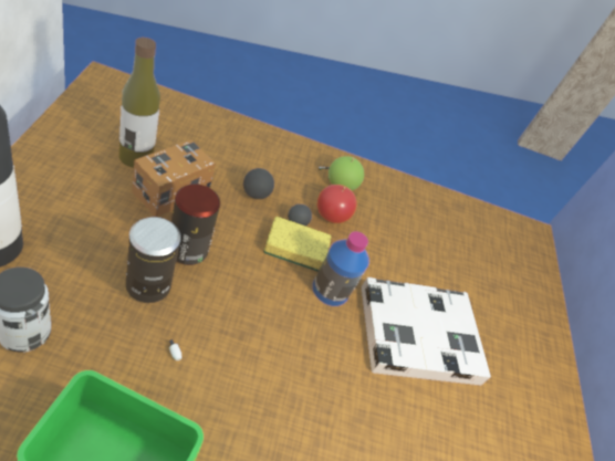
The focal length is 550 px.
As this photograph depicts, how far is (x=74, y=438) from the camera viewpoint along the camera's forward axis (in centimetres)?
65.1

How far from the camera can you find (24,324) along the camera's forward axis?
653mm

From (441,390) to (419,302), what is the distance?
0.143 m

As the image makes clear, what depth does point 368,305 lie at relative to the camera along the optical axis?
89.1 centimetres

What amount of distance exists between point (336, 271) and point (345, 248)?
39mm

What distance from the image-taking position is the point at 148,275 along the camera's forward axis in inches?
29.40

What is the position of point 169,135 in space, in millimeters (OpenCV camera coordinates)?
(-263, -182, 1050)

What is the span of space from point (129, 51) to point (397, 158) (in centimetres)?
142.3

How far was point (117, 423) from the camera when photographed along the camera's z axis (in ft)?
2.219

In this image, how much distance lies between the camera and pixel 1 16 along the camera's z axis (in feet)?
2.908

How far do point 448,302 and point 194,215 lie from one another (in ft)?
1.471

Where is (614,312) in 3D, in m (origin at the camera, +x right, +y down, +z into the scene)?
(0.501, 0.134, 0.916)

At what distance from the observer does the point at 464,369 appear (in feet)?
2.789

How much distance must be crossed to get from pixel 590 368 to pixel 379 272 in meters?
0.376

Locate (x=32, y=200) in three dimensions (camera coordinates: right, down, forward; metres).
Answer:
(-0.432, -0.047, 0.860)

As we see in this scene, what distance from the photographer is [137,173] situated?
88.7 cm

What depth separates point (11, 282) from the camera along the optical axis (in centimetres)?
64.4
